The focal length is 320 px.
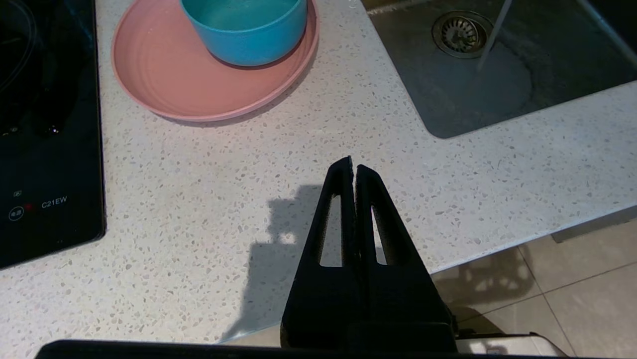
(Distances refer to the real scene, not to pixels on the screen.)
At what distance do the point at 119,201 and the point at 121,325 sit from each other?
10.0 centimetres

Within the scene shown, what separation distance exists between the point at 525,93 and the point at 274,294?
0.28 meters

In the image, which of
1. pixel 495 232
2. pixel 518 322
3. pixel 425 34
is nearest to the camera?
pixel 495 232

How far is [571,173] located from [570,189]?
14 millimetres

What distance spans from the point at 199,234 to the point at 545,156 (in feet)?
0.97

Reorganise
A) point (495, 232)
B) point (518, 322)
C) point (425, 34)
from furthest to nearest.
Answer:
1. point (518, 322)
2. point (425, 34)
3. point (495, 232)

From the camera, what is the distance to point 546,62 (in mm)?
309

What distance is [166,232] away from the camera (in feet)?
0.87

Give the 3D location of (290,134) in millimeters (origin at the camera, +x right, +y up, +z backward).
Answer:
(-27, 44, -290)

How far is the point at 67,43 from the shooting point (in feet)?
1.12

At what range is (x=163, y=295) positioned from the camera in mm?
248

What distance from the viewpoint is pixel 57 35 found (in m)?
0.34

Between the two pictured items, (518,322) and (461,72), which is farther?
(518,322)

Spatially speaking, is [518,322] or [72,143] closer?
[72,143]

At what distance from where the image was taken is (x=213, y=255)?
0.840ft

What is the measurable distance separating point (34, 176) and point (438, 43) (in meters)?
0.39

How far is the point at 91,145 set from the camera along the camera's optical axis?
11.57 inches

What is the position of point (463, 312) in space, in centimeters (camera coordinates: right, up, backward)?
(40.6, -36.8, -93.4)

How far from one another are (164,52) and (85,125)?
0.10m

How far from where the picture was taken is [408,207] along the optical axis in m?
0.26

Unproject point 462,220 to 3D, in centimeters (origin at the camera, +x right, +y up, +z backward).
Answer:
(11.1, -2.8, -25.8)

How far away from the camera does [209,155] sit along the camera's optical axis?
28.8 cm
